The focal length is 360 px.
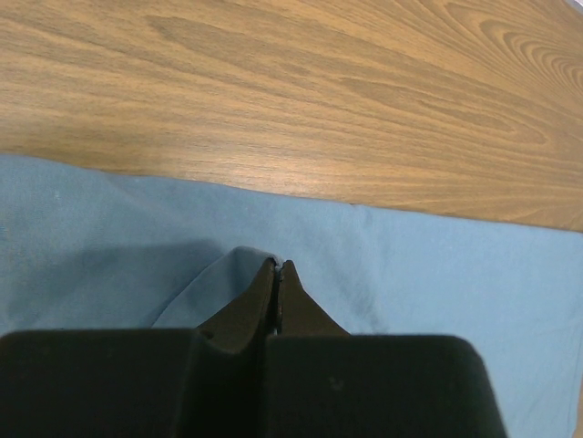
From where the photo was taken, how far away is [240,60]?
187 millimetres

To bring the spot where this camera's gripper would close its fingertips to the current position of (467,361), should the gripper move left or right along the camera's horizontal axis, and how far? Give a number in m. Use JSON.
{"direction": "right", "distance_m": 0.022}

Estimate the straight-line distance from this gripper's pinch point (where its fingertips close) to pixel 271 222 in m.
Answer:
0.061

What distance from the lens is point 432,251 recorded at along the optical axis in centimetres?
28.8

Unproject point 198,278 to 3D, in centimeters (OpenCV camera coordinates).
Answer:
(-5.0, 2.9, 18.7)

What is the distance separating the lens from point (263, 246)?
0.679 ft

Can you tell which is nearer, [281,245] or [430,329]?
[281,245]

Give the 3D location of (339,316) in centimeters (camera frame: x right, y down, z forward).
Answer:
(3.1, 6.3, 24.4)

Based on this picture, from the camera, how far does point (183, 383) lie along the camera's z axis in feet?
0.113

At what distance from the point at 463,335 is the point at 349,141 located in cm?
21.9

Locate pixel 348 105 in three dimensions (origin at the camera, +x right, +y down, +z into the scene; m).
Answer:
(0.035, -0.075, 0.227)

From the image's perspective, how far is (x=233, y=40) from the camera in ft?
0.602

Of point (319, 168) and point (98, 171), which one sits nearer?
point (98, 171)

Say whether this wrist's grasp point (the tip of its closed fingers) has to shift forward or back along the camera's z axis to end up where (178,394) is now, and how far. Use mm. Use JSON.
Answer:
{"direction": "back", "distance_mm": 116}

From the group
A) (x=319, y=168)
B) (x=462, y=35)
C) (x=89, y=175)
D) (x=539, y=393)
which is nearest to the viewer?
(x=89, y=175)

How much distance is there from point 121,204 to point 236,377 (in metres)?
0.138

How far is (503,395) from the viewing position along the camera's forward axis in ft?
1.264

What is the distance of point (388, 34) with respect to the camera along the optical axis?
23.8 centimetres

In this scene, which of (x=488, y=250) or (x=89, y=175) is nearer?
(x=89, y=175)

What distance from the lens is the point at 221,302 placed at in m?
0.195

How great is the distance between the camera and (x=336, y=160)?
228mm

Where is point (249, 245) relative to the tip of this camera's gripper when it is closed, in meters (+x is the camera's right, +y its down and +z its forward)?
(-0.019, -0.007, 0.052)

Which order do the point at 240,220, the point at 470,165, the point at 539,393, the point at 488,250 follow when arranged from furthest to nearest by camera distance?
the point at 539,393
the point at 488,250
the point at 470,165
the point at 240,220

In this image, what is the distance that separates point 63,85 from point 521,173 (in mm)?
380

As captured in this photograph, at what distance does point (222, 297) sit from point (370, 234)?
0.112 meters

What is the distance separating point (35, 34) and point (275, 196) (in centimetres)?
12.8

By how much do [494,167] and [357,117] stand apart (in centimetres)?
16.9
